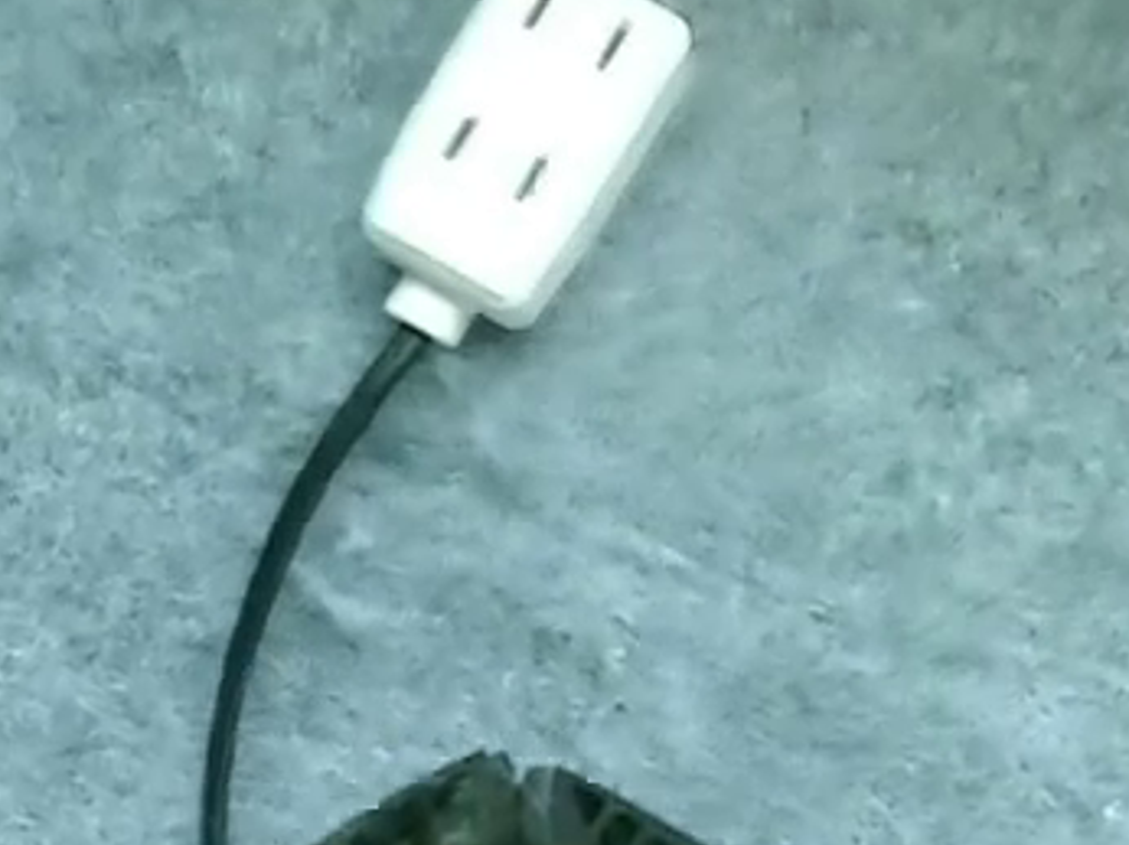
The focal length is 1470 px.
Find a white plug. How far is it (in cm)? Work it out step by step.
Location: (556, 89)
Endpoints: (423, 97), (610, 211)
Span in the image = √((610 − 423)² + (211 − 97)²) = 219 px
Physical span ≈ 3.2 cm
Depth = focal length × physical span / span in the image = 1470 × 3.2 / 219 = 21.5 cm
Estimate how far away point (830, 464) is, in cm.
23.4
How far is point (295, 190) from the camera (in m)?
0.237
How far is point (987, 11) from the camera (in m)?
0.237
